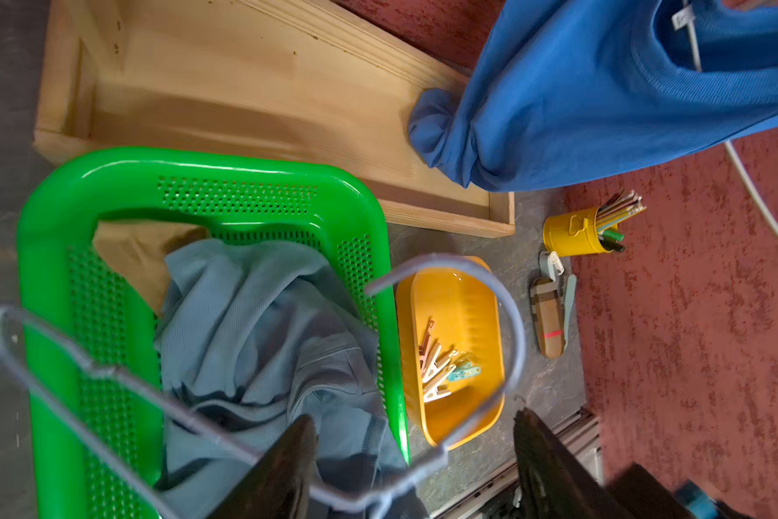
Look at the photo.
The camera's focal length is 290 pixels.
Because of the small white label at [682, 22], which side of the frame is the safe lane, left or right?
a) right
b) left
b)
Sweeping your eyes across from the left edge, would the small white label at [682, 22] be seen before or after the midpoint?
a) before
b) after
b)
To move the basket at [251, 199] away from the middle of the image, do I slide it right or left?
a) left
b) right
a)
